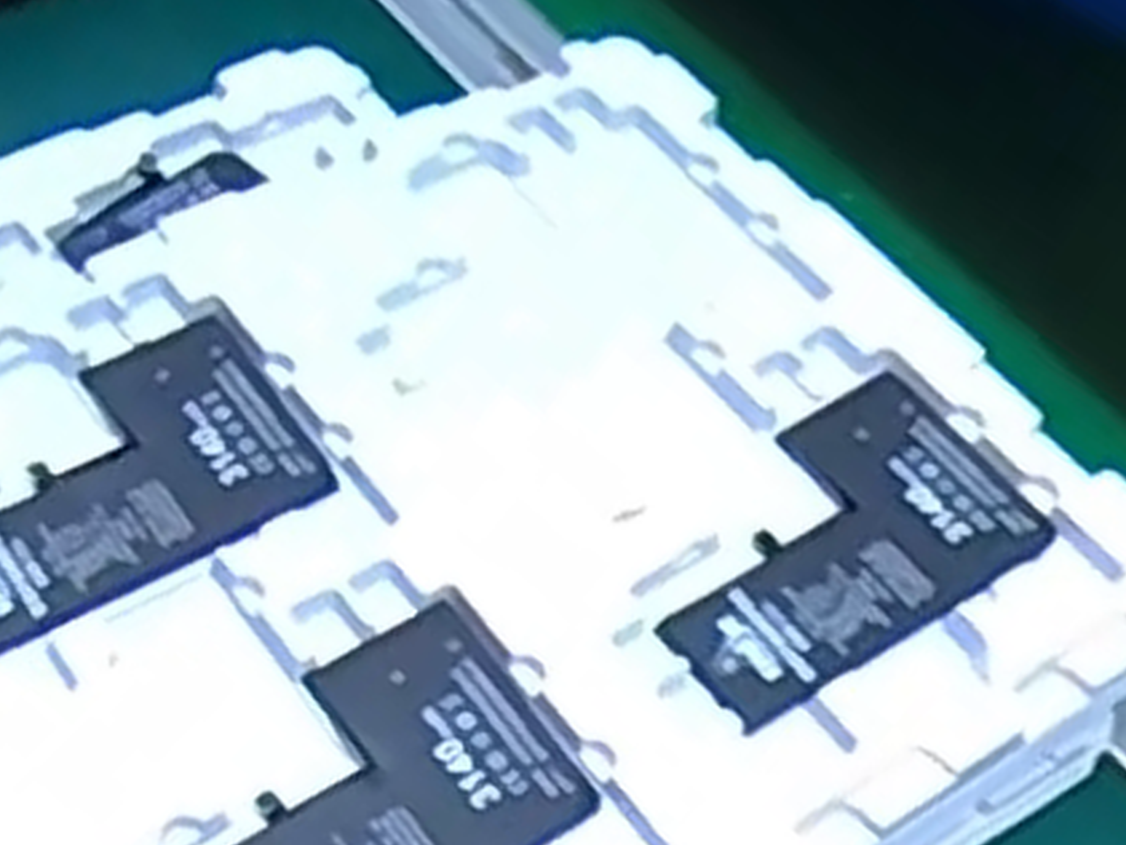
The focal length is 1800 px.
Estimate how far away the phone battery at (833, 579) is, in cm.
40.9
